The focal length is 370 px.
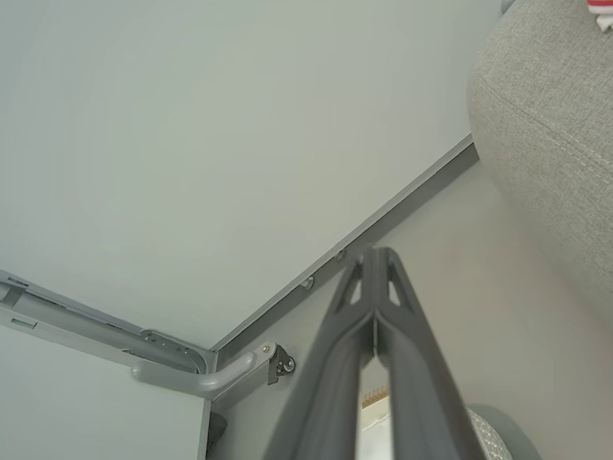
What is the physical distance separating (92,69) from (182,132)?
141 mm

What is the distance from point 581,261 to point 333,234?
568mm

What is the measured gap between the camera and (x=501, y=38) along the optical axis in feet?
0.971

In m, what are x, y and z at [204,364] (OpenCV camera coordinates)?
(-0.239, 0.322, 0.933)

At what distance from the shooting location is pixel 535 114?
23.7 centimetres

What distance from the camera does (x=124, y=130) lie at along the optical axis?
2.015 feet

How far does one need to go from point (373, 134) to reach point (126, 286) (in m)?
0.579

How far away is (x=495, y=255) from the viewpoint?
0.570m

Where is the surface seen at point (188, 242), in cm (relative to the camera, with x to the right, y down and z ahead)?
(-22.3, 2.4, 75.2)

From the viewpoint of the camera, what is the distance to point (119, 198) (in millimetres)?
684

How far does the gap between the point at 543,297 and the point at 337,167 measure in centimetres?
39.8

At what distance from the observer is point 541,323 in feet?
1.513

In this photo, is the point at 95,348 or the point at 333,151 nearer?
the point at 333,151

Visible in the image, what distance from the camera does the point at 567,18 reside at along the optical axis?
0.748 feet

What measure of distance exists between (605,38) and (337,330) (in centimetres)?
25.2

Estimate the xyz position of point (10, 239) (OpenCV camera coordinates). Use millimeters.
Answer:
(-517, 17, 716)

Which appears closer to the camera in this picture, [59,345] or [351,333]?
[351,333]

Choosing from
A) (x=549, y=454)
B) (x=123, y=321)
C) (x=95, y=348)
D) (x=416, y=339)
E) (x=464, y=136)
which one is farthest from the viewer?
(x=123, y=321)

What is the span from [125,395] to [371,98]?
0.695 m

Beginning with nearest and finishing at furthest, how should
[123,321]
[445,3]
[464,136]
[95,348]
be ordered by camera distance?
1. [445,3]
2. [464,136]
3. [95,348]
4. [123,321]

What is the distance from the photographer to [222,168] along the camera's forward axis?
2.184ft

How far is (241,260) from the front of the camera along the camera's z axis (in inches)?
31.16
